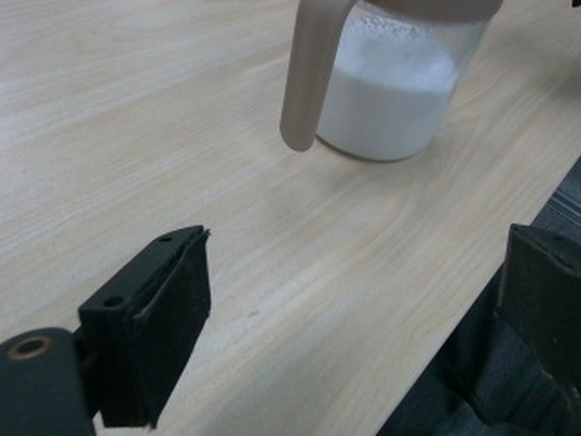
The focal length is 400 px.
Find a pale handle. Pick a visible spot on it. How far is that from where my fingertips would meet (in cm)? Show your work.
Where the fingertips would meet: at (358, 244), depth ≈ 11.4 cm
Pale handle: at (302, 95), depth ≈ 15.2 cm
Ahead = object depth - fingertip depth = 15.2 - 11.4 = 3.8 cm
Right of the fingertips ≈ -1.8 cm
Down from the fingertips ≈ -5.5 cm
Total distance = sqrt(ahead^2 + right^2 + down^2) = sqrt(3.8^2 + (-1.8)^2 + (-5.5)^2) = 6.9 cm
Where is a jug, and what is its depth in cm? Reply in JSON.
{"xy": [382, 51], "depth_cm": 16.3}
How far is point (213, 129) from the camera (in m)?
0.20
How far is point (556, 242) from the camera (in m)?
0.09
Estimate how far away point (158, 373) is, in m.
0.07
